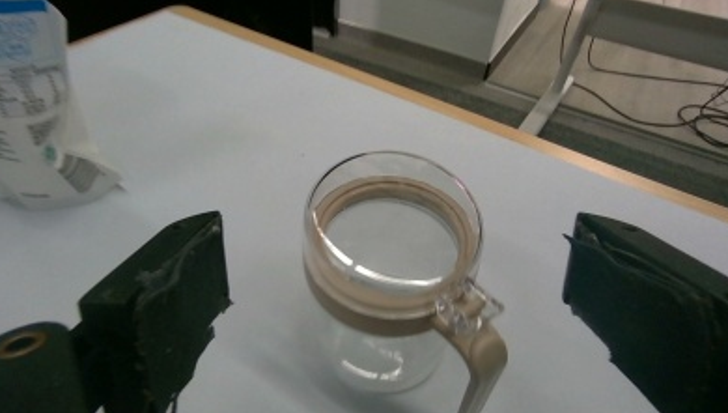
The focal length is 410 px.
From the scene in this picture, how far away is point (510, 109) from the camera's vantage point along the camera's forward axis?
1548mm

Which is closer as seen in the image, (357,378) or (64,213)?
(357,378)

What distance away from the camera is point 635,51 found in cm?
192.4

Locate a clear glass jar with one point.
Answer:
[392, 271]

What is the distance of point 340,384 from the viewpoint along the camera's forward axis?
229 mm

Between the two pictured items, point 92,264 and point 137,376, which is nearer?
point 137,376

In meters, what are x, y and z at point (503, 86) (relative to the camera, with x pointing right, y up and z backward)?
(0.565, 0.485, -1.648)

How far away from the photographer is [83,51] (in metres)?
0.466

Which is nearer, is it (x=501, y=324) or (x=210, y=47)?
(x=501, y=324)

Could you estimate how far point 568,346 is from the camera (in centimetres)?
24.9

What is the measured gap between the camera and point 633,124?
153.8cm

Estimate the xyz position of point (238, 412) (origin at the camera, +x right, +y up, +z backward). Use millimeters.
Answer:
(-68, -111, -217)

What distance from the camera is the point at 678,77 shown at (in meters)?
1.777

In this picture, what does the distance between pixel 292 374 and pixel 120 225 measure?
0.176 meters

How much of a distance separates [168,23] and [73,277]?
38.4cm

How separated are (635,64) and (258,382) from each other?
7.191ft

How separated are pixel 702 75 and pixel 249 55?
2131 mm

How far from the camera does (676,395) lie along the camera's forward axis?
6.5 centimetres
